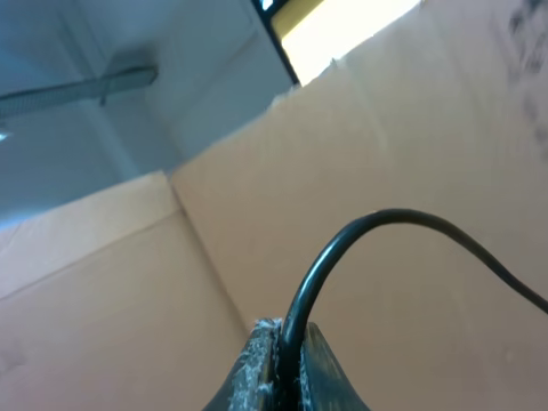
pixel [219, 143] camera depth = 84.2 centimeters
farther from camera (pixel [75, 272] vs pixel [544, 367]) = pixel [75, 272]
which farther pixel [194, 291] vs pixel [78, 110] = pixel [78, 110]
